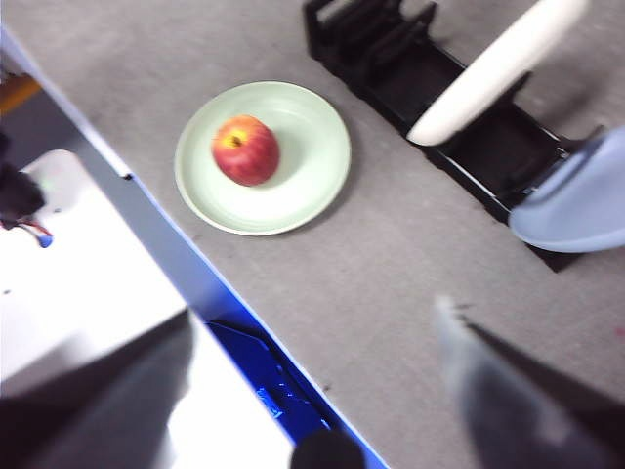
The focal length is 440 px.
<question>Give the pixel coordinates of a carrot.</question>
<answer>no carrot in view</answer>
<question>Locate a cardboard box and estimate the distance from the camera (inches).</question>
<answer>cardboard box not visible</answer>
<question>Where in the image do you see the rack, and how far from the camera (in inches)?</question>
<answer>(431,93), 21.1 inches</answer>
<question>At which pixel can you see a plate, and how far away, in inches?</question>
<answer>(313,148), 20.7 inches</answer>
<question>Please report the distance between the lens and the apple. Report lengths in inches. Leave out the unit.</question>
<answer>18.1</answer>
